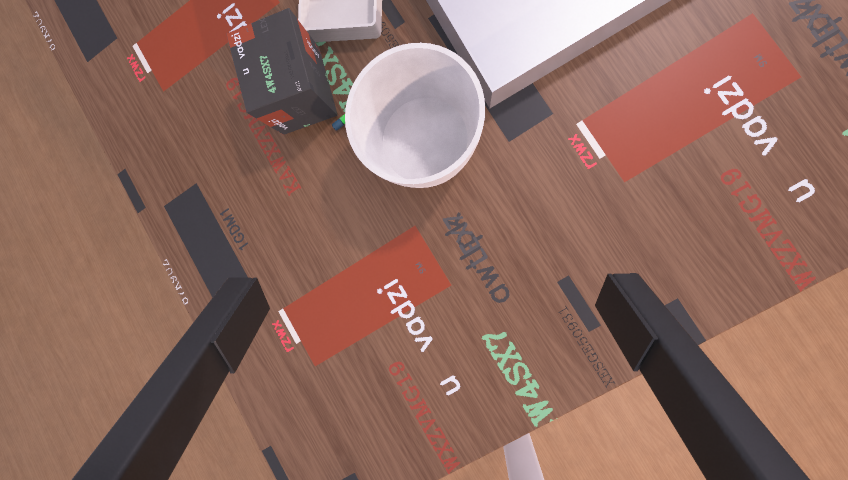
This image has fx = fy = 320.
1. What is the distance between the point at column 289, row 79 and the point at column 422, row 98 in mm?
135 mm.
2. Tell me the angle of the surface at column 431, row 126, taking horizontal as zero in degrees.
0°.
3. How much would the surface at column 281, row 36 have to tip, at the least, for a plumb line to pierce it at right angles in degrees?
0°.
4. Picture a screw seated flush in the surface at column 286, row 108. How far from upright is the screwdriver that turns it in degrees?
90°.
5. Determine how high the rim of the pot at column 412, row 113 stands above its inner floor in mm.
72 mm.
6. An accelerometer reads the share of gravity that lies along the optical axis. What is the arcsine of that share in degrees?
82°.
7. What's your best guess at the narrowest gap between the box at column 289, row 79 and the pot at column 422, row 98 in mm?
45 mm.
